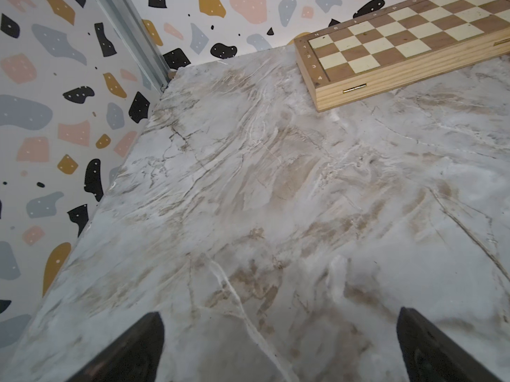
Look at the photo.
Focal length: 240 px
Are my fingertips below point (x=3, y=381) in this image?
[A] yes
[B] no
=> B
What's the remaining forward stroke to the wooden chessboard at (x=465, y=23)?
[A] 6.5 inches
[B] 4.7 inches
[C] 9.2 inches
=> C
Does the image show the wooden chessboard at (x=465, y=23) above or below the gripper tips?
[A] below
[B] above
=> B
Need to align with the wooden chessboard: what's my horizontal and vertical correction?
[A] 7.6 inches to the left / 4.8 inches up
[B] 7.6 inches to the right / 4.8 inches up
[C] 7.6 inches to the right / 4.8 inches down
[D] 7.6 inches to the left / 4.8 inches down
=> B
